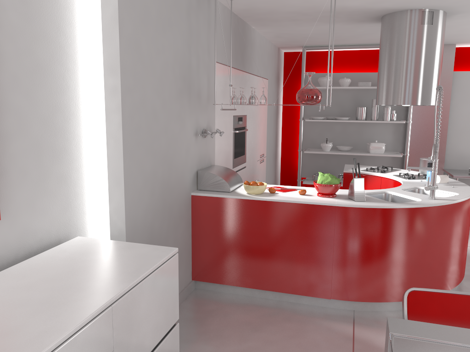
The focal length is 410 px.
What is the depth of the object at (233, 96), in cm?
350.0
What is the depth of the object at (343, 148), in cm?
671.5
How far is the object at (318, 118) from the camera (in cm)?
657.2
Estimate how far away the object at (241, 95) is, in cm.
343.1
